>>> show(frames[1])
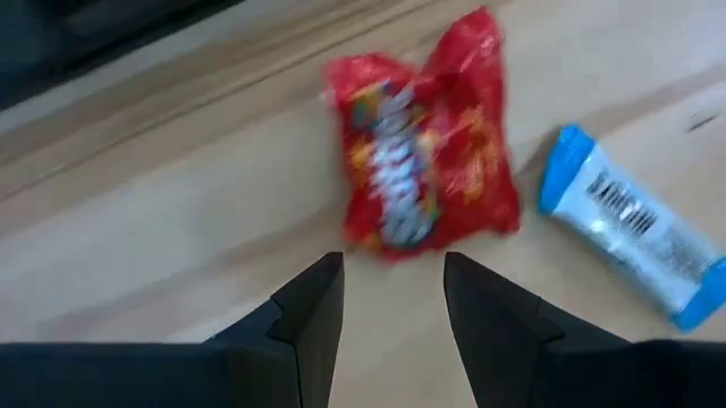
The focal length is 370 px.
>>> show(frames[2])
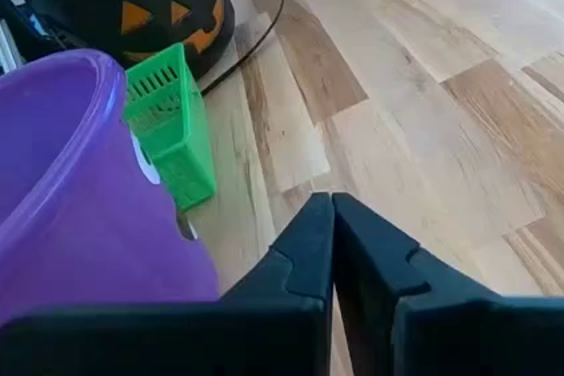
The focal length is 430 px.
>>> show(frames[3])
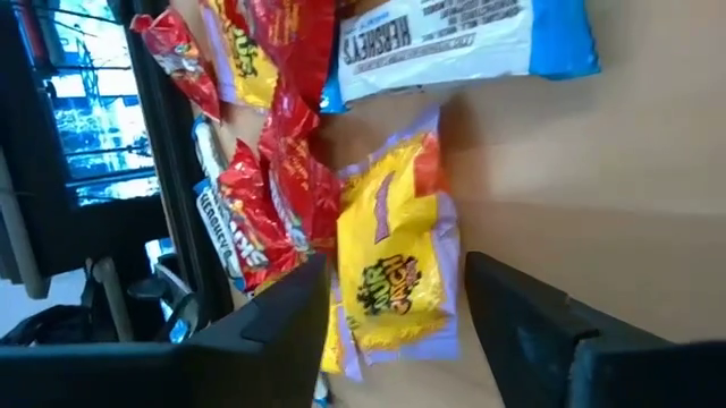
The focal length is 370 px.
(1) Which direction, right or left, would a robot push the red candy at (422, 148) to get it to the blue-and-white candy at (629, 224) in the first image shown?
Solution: Right.
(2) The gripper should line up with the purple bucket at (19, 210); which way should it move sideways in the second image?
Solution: Left.
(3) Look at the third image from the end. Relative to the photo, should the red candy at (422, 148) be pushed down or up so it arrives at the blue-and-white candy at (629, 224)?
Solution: Down.
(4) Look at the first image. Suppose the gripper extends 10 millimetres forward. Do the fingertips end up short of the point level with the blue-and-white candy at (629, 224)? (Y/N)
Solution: Y.
